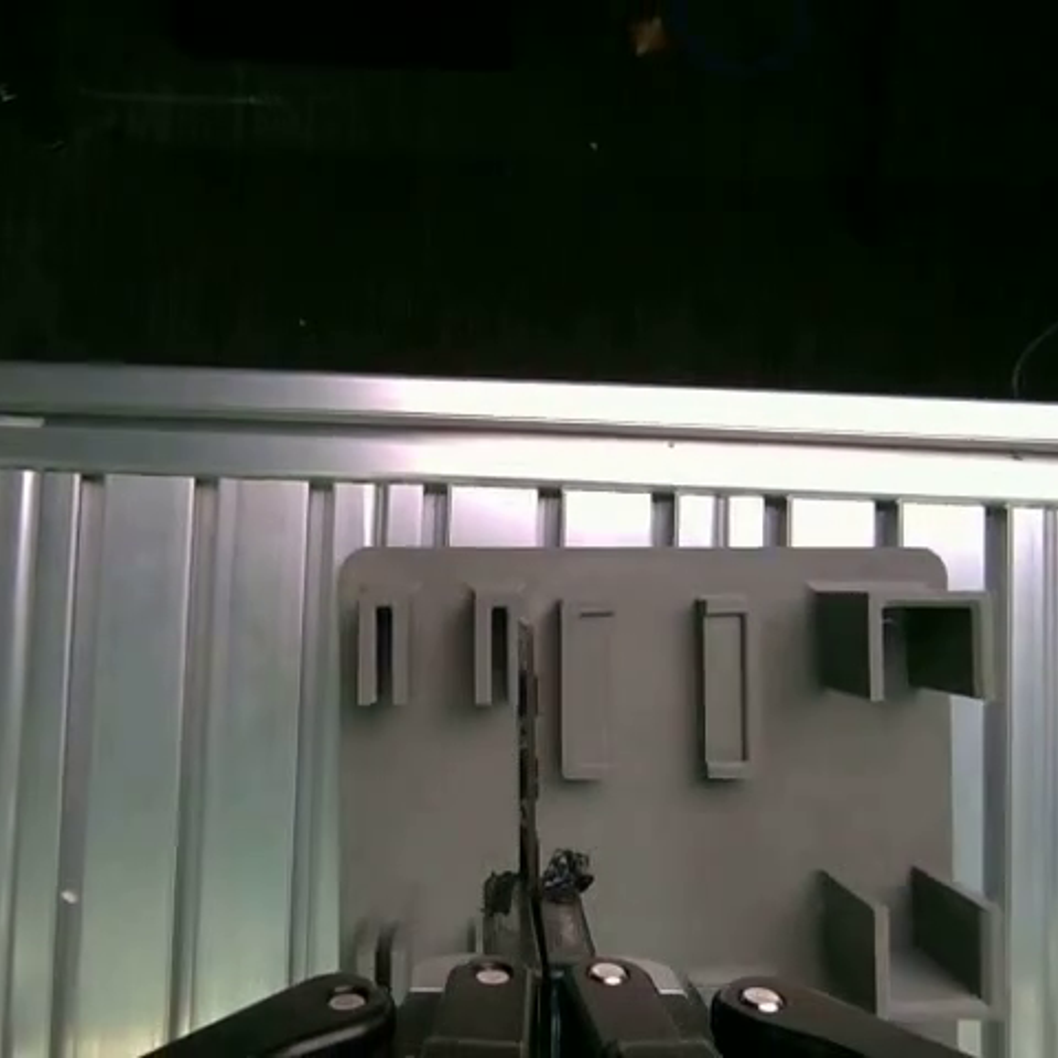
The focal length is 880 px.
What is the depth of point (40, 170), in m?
1.095
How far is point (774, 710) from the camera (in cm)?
29.4
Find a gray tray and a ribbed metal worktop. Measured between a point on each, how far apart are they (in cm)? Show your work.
Gray tray: at (653, 862), depth ≈ 29.1 cm
Ribbed metal worktop: at (104, 730), depth ≈ 29.5 cm
Difference across the image ≈ 19.0 cm
Depth difference = 29.5 - 29.1 = 0.4 cm
Straight-line distance = √(difference across the image² + depth difference²) = √(19.0² + 0.4²) = 19.0 cm
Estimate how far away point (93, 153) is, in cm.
109.8
